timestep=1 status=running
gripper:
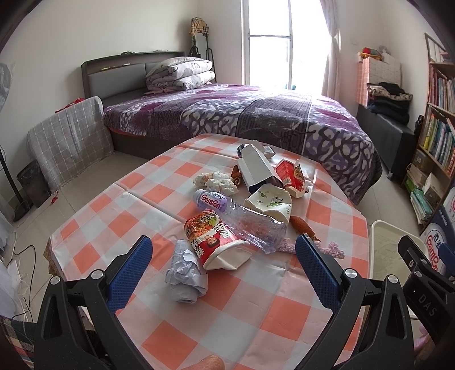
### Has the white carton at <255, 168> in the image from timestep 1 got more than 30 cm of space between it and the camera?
Yes

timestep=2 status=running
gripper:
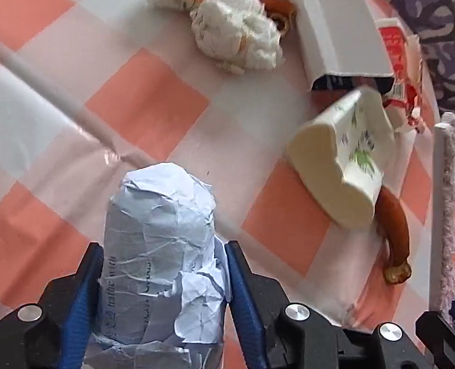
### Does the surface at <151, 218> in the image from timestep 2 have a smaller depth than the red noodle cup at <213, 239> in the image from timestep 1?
Yes

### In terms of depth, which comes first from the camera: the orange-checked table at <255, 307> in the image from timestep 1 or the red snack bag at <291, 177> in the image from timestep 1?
orange-checked table

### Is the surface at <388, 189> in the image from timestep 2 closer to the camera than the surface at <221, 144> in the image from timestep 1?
Yes

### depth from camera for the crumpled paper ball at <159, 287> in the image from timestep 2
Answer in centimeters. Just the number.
8.5

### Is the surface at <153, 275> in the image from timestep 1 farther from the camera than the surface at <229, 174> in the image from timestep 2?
Yes

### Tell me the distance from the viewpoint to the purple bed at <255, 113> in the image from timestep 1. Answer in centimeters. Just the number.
61.9

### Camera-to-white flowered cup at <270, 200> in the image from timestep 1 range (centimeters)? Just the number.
32.5

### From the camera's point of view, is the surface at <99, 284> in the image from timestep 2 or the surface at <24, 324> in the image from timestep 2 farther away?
surface at <99, 284> in the image from timestep 2

